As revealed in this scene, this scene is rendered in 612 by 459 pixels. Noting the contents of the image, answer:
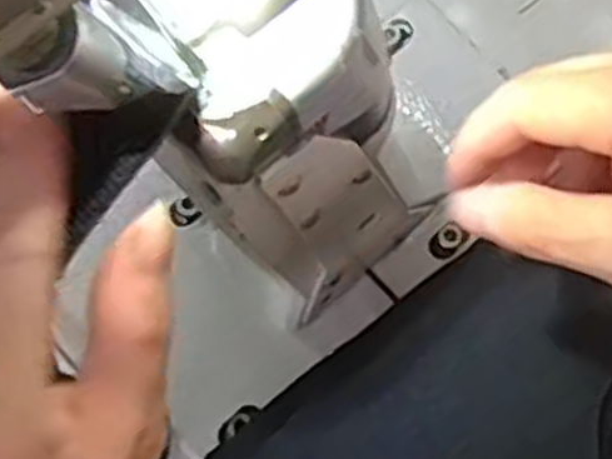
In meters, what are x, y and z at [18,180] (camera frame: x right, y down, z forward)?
(-0.061, -0.011, 0.248)

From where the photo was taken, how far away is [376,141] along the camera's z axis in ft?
1.019

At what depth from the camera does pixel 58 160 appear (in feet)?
0.827

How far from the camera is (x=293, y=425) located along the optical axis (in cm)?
36.4

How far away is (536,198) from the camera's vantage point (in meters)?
0.269

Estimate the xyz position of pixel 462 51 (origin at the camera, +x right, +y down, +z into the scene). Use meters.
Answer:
(0.069, -0.078, 0.432)

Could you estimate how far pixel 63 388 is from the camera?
0.263 m

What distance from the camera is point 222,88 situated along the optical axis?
0.853 ft

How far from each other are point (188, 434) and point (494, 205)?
0.186 meters

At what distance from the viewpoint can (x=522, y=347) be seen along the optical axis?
342 mm

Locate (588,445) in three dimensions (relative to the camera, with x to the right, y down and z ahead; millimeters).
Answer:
(96, 75, 325)

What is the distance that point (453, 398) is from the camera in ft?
1.142

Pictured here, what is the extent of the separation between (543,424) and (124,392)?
0.485 feet

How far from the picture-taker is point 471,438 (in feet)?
1.122

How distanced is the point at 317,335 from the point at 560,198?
0.166 m
